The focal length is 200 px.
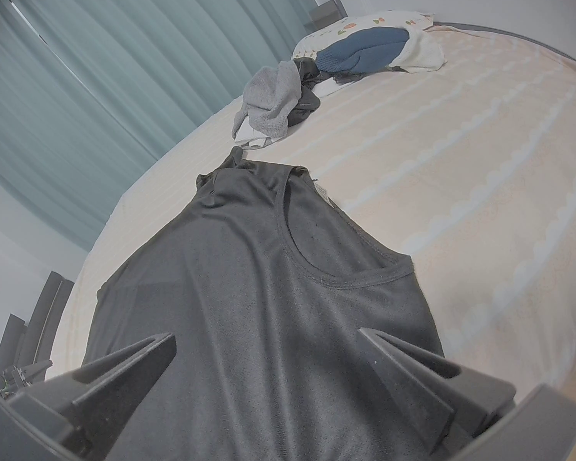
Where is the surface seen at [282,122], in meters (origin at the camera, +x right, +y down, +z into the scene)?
(-0.006, -0.201, 0.347)

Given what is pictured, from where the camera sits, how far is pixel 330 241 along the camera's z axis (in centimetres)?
19.3

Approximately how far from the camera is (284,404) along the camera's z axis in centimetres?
11.9

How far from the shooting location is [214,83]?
3.830 ft

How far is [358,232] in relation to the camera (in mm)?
186

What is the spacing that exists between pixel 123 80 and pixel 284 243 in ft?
5.63

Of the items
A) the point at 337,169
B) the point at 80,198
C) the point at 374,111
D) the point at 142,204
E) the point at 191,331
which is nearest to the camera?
the point at 191,331

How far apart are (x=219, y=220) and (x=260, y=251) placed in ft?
0.36

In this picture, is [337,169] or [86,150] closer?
[337,169]

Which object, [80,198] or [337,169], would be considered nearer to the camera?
[337,169]

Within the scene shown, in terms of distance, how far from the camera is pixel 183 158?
0.73m

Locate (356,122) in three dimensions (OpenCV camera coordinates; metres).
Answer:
(0.116, -0.175, 0.301)

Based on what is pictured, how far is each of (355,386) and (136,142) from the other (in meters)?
1.85

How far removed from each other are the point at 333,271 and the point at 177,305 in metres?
0.20

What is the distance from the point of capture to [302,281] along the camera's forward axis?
0.595 ft

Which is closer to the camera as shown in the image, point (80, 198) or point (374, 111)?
point (374, 111)

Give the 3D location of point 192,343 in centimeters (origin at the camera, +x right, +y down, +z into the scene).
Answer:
(-10.2, 12.5, 18.4)

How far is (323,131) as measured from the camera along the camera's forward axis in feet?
1.07

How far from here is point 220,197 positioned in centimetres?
32.1

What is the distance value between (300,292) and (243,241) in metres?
0.10

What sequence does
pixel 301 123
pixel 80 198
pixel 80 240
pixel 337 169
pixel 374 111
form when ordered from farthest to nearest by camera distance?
pixel 80 240 → pixel 80 198 → pixel 301 123 → pixel 374 111 → pixel 337 169

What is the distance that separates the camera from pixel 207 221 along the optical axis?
30.6cm

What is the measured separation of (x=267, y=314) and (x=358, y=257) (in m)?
0.10
